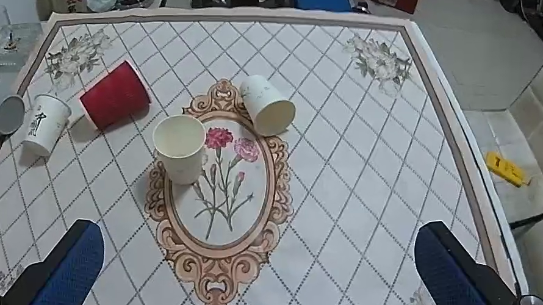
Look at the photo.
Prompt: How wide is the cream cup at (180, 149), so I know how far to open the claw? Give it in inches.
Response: Just about 2.8 in.

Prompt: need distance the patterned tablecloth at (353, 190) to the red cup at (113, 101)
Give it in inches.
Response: Roughly 16.3 in.

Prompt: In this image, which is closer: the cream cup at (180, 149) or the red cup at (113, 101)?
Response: Going with the cream cup.

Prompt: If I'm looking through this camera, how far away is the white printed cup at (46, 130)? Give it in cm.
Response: Roughly 55.6 cm.

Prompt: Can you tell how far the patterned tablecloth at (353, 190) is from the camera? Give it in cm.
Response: 57.2 cm, roughly.

